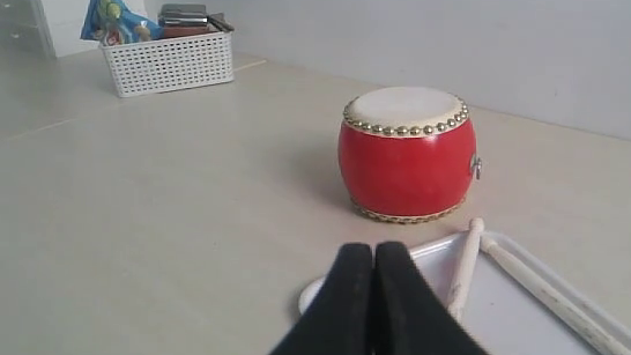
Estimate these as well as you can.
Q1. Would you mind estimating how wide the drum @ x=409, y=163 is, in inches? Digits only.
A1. 5.3

